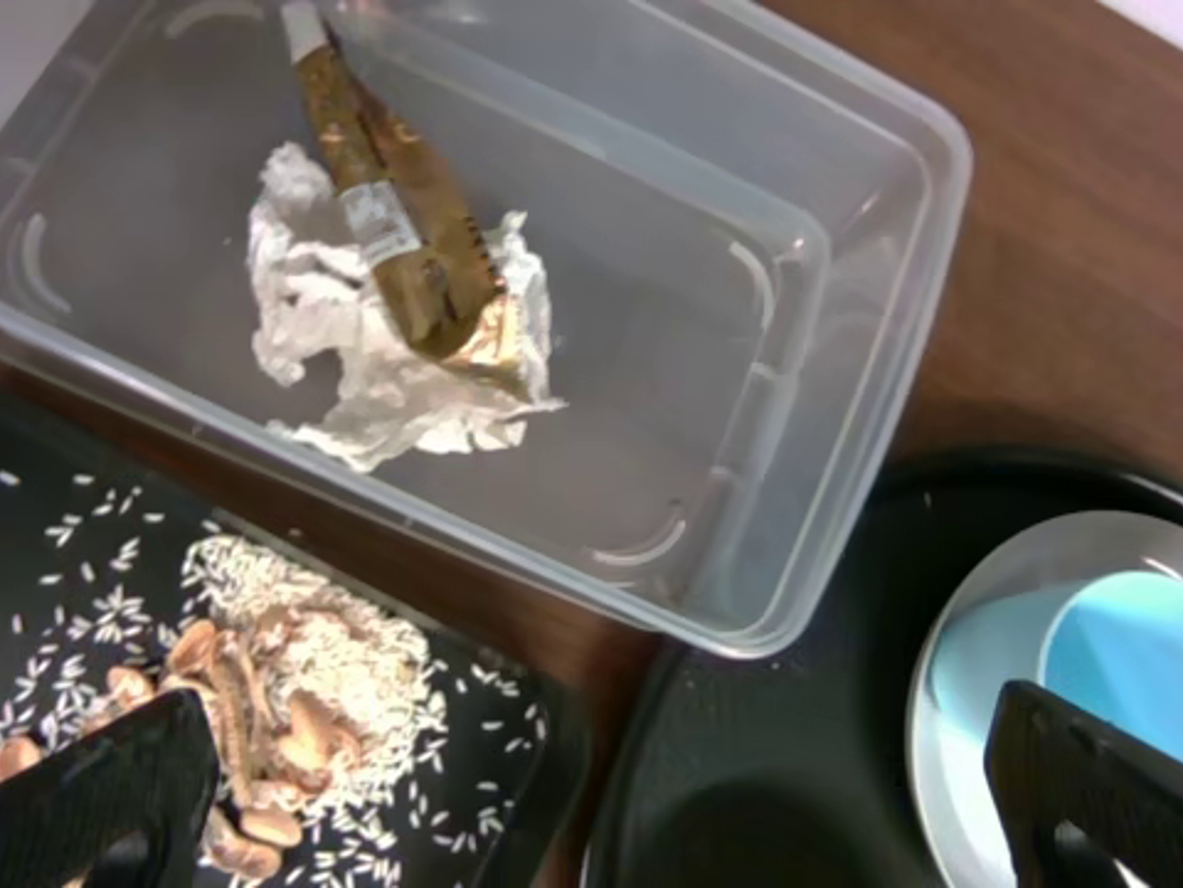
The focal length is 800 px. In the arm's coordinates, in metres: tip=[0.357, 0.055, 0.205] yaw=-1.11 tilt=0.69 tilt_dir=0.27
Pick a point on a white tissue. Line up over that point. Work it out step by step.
White tissue: pixel (412, 405)
Where the gripper would land: (518, 654)
Error right in the picture ≈ -0.040 m
Error up in the picture ≈ 0.082 m
Picture right, in the arm's axes = (cos(yaw), sin(yaw)) = (cos(-1.11), sin(-1.11)) = (0.445, -0.896)
Picture up, in the arm's axes = (-sin(yaw), cos(yaw)) = (0.896, 0.445)
Move = error right × picture right + error up × picture up = -0.040 × (0.445, -0.896) + 0.082 × (0.896, 0.445) = (0.056, 0.072) m
Target = tip + move = (0.357, 0.055) + (0.056, 0.072) = (0.413, 0.127) m
Distance to move = √(0.056² + 0.072²) = 0.091 m
Lined up already (within 0.02 m)? 0.091 ≥ 0.02, so no
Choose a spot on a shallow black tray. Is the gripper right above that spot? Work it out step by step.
Shallow black tray: pixel (757, 790)
Where the gripper would land: (518, 654)
Error right in the picture ≈ 0.093 m
Error up in the picture ≈ -0.051 m
Picture right, in the arm's axes = (cos(yaw), sin(yaw)) = (cos(-1.11), sin(-1.11)) = (0.445, -0.896)
Picture up, in the arm's axes = (-sin(yaw), cos(yaw)) = (0.896, 0.445)
Move = error right × picture right + error up × picture up = 0.093 × (0.445, -0.896) + (-0.051) × (0.896, 0.445) = (-0.004, -0.106) m
Target = tip + move = (0.357, 0.055) + (-0.004, -0.106) = (0.353, -0.051) m
Distance to move = √((-0.004)² + (-0.106)²) = 0.106 m
Lined up (within 0.02 m)? 0.106 ≥ 0.02, so no
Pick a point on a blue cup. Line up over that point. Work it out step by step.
Blue cup: pixel (1125, 640)
Where the gripper would land: (518, 654)
Error right in the picture ≈ 0.208 m
Error up in the picture ≈ 0.007 m
Picture right, in the arm's axes = (cos(yaw), sin(yaw)) = (cos(-1.11), sin(-1.11)) = (0.445, -0.896)
Picture up, in the arm's axes = (-sin(yaw), cos(yaw)) = (0.896, 0.445)
Move = error right × picture right + error up × picture up = 0.208 × (0.445, -0.896) + 0.007 × (0.896, 0.445) = (0.099, -0.183) m
Target = tip + move = (0.357, 0.055) + (0.099, -0.183) = (0.456, -0.128) m
Distance to move = √(0.099² + (-0.183)²) = 0.208 m
Lined up already (within 0.02 m)? 0.208 ≥ 0.02, so no
